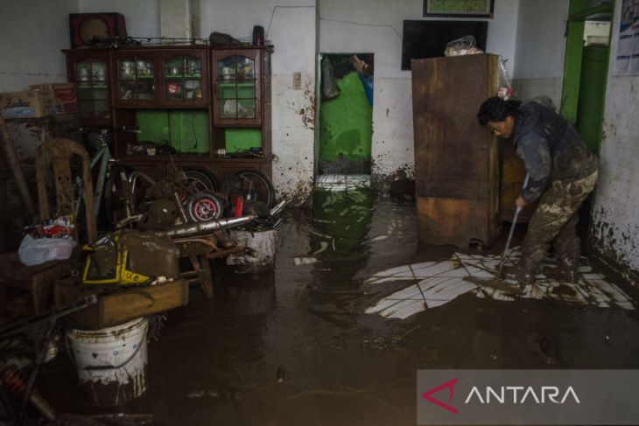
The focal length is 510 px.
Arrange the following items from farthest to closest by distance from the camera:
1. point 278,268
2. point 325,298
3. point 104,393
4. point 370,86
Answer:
point 370,86
point 278,268
point 325,298
point 104,393

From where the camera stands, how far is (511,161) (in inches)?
213

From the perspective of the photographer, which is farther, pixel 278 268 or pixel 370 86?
pixel 370 86

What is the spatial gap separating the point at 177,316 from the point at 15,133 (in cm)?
291

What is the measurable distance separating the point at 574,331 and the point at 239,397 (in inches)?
91.0

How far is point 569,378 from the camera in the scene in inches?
115

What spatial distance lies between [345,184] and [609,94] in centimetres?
506

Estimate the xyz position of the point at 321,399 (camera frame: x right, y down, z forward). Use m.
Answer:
(0.01, 1.00, 2.75)

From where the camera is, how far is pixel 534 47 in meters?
7.06

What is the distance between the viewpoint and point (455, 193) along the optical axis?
518 centimetres

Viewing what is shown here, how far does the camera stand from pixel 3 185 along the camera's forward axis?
4.91m

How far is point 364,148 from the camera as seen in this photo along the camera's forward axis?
9836 mm

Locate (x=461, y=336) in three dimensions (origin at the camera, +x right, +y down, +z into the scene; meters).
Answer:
(0.96, 0.83, 3.47)

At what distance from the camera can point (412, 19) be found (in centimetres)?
802

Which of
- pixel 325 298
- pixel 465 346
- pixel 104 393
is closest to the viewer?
pixel 104 393

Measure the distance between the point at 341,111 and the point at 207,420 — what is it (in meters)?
7.68

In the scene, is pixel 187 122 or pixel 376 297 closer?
pixel 376 297

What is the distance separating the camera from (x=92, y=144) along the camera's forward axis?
586 cm

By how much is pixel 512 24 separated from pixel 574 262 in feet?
15.8

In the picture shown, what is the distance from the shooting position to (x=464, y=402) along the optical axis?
107 inches

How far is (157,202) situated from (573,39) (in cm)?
492

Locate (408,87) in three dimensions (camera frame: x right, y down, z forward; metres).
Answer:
(1.44, -2.04, 8.33)

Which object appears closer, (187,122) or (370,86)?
(187,122)
